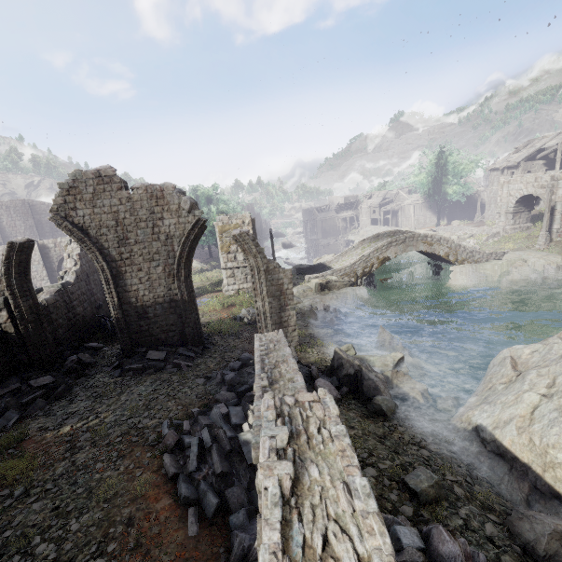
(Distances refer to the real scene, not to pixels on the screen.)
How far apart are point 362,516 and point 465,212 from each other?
67536 millimetres

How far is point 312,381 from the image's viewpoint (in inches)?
412

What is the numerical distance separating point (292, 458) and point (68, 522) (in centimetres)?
559

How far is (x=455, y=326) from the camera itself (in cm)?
1924

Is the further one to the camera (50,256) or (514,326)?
(50,256)

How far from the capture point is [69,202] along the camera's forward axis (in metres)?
11.0

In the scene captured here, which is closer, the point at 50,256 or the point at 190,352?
the point at 190,352

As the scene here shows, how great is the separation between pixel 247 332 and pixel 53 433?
874cm

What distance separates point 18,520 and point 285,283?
10.2 metres

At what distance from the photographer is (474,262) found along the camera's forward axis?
28.5 meters

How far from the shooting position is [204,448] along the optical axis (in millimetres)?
6743

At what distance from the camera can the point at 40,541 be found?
201 inches

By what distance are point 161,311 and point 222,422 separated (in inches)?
260

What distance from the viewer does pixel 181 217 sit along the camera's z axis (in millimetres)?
11764

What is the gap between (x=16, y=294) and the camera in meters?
11.2

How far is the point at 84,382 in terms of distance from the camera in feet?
37.0

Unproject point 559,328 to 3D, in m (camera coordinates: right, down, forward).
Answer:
(15.95, 2.74, 16.93)

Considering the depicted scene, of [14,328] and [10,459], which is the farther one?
[14,328]

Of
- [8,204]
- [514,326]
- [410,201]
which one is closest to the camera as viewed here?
[514,326]

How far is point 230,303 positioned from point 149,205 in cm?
1043

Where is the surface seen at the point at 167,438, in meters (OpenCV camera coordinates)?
(-2.77, 3.85, 7.20)

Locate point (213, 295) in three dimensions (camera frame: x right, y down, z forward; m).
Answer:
(-5.13, 1.18, 22.87)

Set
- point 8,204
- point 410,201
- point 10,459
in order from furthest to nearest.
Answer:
1. point 410,201
2. point 8,204
3. point 10,459
